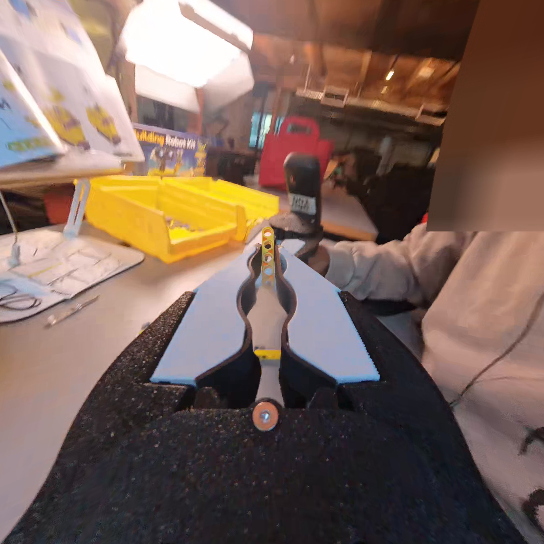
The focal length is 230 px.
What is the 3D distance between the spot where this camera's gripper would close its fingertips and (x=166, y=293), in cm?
27.4

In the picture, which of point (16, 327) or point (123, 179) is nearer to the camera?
point (16, 327)

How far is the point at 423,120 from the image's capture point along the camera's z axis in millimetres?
4741

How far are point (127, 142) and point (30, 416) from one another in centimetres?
41.6

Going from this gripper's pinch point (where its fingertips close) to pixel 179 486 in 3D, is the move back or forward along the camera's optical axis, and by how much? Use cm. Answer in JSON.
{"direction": "back", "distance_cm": 11.1}

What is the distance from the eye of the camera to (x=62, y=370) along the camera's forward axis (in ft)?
0.740

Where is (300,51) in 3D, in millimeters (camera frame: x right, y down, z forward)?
(521, -4075, 4222)

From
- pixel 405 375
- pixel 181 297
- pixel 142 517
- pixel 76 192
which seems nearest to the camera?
pixel 142 517

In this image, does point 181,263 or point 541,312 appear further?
point 181,263

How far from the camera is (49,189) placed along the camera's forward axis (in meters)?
1.962

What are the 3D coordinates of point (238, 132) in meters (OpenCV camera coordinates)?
(-0.616, -2.562, 4.190)

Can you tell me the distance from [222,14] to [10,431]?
70.9 cm

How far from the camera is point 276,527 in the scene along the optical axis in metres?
0.038

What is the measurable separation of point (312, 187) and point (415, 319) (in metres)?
0.339

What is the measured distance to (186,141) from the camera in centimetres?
68.8

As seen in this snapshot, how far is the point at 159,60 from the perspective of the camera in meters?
0.584

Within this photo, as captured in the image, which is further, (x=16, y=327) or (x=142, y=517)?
(x=16, y=327)

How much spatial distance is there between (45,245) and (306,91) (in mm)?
6033

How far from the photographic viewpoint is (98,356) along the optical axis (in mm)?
246

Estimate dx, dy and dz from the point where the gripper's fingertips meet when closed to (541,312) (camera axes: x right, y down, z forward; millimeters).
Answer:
(231, 49, 43)

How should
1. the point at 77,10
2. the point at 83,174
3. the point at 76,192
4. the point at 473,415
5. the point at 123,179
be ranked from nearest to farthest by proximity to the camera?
the point at 473,415 < the point at 83,174 < the point at 76,192 < the point at 123,179 < the point at 77,10

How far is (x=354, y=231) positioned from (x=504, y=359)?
1.952ft

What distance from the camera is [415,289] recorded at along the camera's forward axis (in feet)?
1.423

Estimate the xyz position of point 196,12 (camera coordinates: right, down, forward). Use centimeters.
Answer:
(-14.5, -49.6, 43.7)

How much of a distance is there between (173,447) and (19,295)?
38.6cm

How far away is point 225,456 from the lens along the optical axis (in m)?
0.046

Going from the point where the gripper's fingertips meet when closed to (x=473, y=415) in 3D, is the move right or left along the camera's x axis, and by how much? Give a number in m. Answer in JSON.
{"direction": "right", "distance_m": 0.195}
